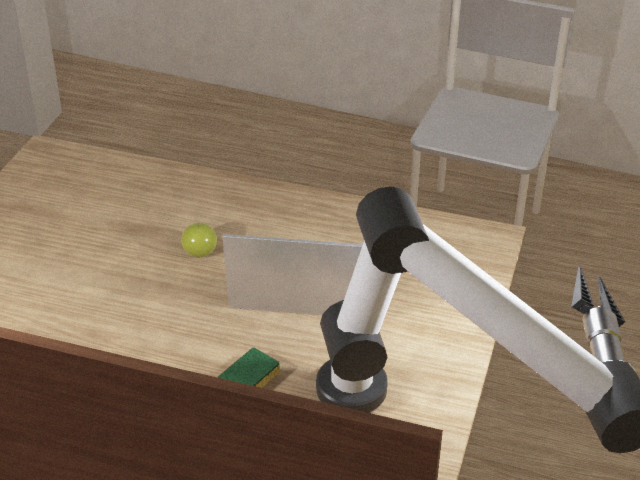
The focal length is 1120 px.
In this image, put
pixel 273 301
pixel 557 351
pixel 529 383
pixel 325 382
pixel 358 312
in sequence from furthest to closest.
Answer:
pixel 529 383 > pixel 273 301 > pixel 325 382 > pixel 358 312 > pixel 557 351

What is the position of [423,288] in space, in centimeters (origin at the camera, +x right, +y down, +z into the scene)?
(23.1, 10.8, 250.0)

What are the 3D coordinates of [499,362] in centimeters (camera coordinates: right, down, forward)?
(58.4, 39.9, 364.8)

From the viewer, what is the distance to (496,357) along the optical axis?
3.67m

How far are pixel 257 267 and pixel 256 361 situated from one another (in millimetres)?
202

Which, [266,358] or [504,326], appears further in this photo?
[266,358]

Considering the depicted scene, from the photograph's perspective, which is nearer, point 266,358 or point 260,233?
point 266,358

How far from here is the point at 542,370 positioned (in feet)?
6.34

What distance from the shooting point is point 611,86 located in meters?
4.29

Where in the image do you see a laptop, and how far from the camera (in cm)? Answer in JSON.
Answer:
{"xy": [287, 273], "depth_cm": 234.9}

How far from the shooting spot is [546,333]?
6.325 ft

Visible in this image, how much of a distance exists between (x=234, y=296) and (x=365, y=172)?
2.13 m

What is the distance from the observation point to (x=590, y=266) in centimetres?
403.0

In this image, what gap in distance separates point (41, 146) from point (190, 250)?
644 millimetres

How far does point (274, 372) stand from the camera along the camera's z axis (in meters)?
2.27

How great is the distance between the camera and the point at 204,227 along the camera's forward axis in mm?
2550

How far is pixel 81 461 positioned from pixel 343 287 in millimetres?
766

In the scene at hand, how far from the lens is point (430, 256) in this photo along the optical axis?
77.18 inches
